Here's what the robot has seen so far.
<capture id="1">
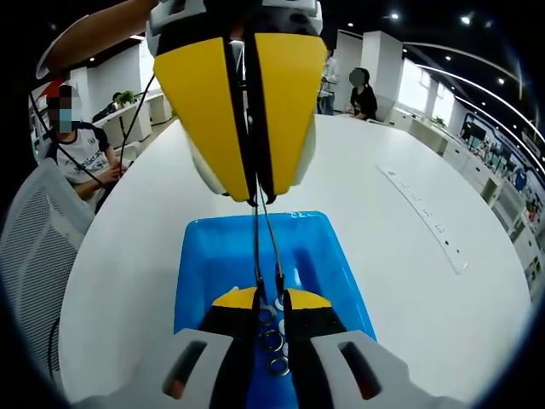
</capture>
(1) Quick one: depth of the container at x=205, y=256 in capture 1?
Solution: 160 millimeters
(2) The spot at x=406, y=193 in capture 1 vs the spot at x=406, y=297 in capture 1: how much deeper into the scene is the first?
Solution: 146 millimeters
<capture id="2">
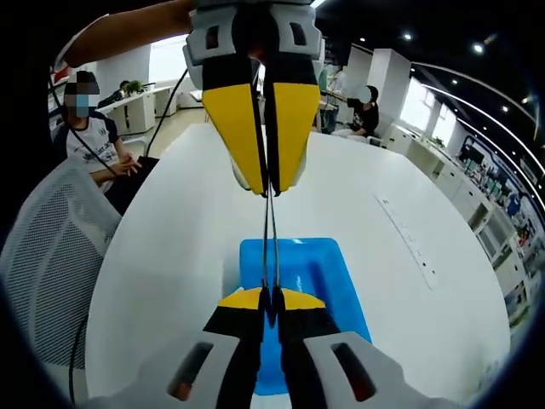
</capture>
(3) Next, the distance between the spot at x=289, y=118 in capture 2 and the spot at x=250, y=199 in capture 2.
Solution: 280 millimeters
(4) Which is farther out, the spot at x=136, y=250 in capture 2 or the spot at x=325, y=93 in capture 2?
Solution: the spot at x=325, y=93 in capture 2
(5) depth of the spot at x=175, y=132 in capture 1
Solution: 482 millimeters
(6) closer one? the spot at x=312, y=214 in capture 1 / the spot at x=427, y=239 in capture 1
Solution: the spot at x=312, y=214 in capture 1
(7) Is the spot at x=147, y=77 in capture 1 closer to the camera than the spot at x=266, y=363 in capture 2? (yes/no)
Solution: no
